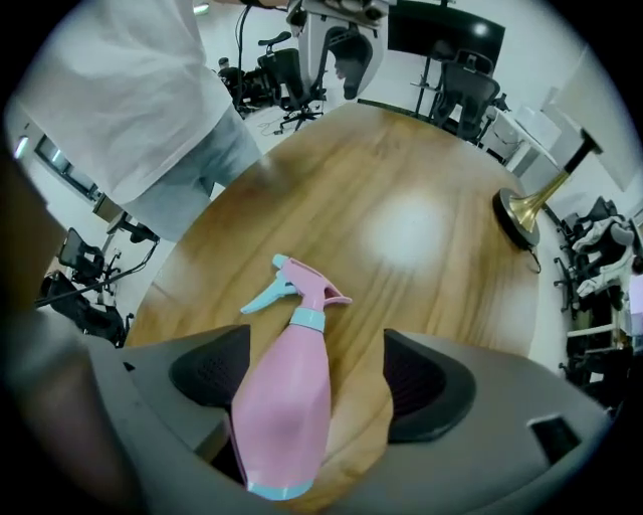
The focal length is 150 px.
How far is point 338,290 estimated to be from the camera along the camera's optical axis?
17.7 cm

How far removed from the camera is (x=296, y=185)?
0.25 meters

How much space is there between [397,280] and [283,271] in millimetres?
141

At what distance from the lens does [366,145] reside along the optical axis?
27.9 centimetres

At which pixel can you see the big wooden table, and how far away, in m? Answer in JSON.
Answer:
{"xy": [432, 202], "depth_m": 0.214}

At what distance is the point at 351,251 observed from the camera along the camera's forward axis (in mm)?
196

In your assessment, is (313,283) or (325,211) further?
(325,211)

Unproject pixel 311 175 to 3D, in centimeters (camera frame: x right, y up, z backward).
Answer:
(-0.8, 13.9, -25.5)

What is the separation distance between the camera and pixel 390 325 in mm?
156

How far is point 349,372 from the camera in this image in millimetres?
143

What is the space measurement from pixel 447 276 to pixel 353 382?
17.8cm

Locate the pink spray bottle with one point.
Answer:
(286, 403)

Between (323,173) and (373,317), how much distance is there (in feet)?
0.79

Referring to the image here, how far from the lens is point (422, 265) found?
0.587ft

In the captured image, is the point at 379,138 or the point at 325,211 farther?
the point at 379,138

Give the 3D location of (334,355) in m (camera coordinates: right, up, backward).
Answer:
(0.020, -0.114, -0.153)

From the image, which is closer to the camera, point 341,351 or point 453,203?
point 341,351

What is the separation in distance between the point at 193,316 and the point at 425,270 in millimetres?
331

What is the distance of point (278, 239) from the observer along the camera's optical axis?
0.697ft
